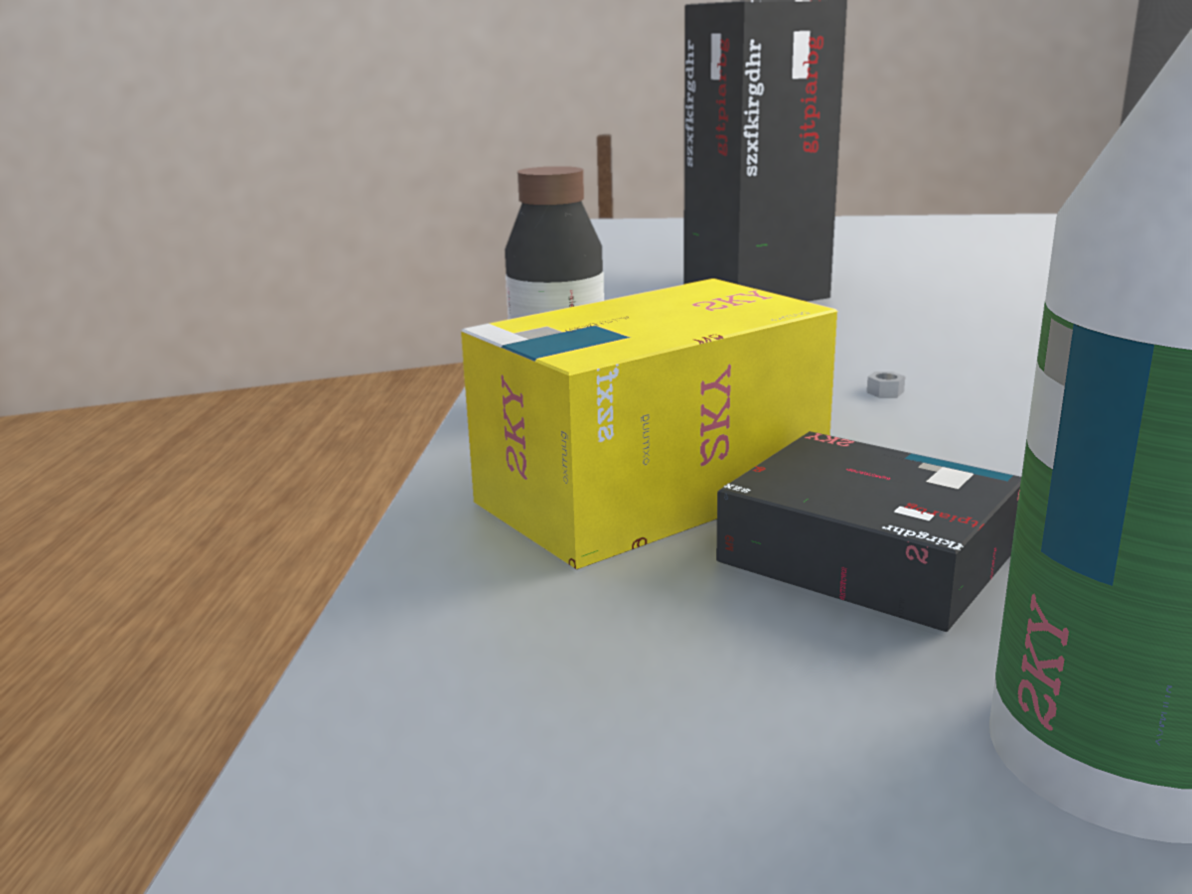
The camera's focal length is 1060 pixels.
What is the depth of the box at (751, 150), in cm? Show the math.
Physical size: about 10.0 cm
Edge pixels: (684, 150), (838, 151)
Apparent size = sqrt((838 - 684)^2 + (151 - 150)^2) = 154 px
Depth = focal length * physical size / apparent size = 1060 * 10.0 / 154 = 68.8 cm
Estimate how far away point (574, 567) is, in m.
0.367
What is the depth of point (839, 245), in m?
0.882
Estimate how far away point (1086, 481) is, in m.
0.226
